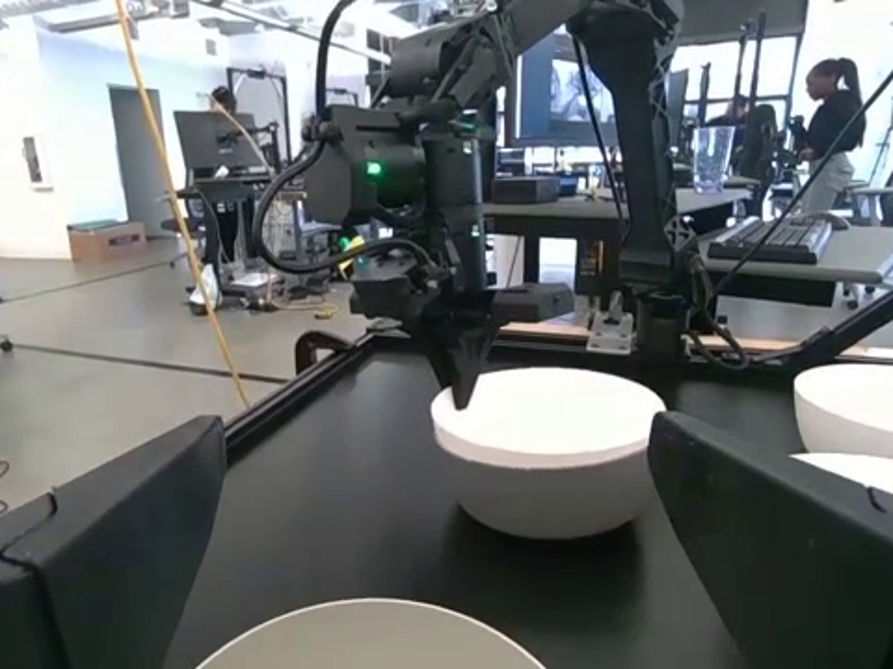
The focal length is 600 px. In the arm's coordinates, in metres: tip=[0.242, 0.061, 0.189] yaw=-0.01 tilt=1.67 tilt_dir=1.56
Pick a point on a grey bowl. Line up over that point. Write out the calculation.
Grey bowl: pixel (373, 630)
Going straight down, the gripper lands: below the picture
Error right in the picture ≈ -0.021 m
Error up in the picture ≈ 0.129 m
Picture right, in the arm's axes = (cos(yaw), sin(yaw)) = (cos(-0.01), sin(-0.01)) = (1.000, -0.010)
Picture up, in the arm's axes = (-sin(yaw), cos(yaw)) = (0.010, 1.000)
Move = error right × picture right + error up × picture up = -0.021 × (1.000, -0.010) + 0.129 × (0.010, 1.000) = (-0.020, 0.129) m
Goal = tip + move = (0.242, 0.061) + (-0.020, 0.129) = (0.222, 0.190) m
Distance to move = √((-0.020)² + 0.129²) = 0.131 m
Already lined up (within 0.02 m)? 0.131 ≥ 0.02, so no
